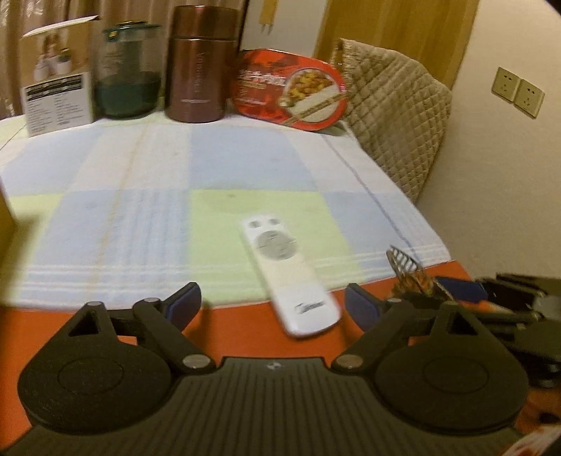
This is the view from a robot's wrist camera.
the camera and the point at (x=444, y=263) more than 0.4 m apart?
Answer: Nope
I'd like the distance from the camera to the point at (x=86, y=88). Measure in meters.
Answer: 0.297 m
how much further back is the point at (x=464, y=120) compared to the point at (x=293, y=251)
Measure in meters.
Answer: 0.400 m
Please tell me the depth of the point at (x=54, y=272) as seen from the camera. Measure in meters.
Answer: 0.153 m
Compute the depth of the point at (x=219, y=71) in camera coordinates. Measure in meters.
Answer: 0.357 m
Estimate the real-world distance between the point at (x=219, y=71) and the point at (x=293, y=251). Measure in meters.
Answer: 0.317 m
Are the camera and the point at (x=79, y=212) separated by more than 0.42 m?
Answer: Nope
